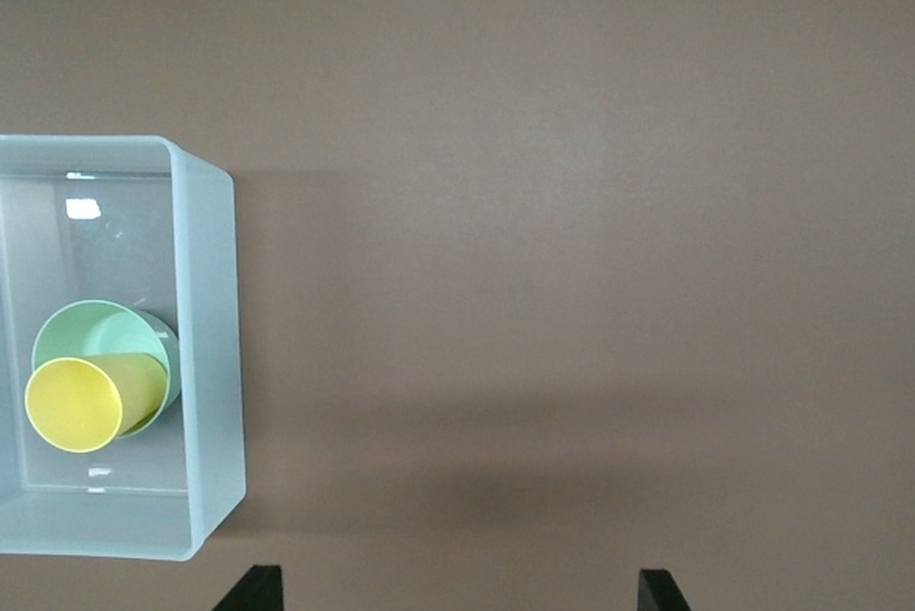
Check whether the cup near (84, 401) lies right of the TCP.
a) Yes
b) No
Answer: b
